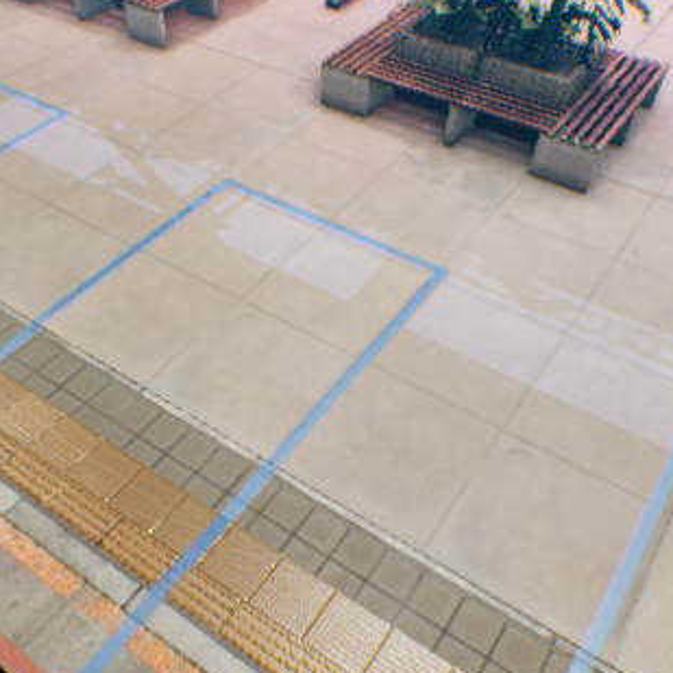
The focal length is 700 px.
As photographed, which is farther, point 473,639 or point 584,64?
point 584,64

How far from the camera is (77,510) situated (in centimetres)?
554

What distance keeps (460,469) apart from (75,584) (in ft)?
11.0

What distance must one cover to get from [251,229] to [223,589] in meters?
4.53

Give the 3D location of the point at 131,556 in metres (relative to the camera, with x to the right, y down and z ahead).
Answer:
(-1.65, 1.77, 5.30)

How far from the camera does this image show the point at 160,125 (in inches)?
393

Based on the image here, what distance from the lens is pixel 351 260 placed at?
26.4 ft

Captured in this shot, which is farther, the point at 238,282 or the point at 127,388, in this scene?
the point at 238,282

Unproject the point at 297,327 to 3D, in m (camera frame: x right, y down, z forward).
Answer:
(-0.44, -0.06, 7.22)

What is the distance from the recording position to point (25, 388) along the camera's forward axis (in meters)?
6.46

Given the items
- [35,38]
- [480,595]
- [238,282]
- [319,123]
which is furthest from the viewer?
[35,38]

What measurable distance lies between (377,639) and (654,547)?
2.38 m

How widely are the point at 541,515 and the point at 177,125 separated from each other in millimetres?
7260

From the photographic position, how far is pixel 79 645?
478 cm

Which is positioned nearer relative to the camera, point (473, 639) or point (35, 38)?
point (473, 639)

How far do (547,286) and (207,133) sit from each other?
5057mm

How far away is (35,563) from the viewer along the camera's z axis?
17.1 ft

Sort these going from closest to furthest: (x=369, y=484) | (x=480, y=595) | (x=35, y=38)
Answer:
(x=480, y=595)
(x=369, y=484)
(x=35, y=38)

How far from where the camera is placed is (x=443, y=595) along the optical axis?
17.3ft

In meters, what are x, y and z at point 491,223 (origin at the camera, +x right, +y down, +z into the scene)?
(1.79, -1.29, 8.66)

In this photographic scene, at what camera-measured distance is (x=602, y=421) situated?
6.56 metres

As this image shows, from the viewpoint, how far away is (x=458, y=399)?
6649mm

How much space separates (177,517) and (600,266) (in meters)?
5.43
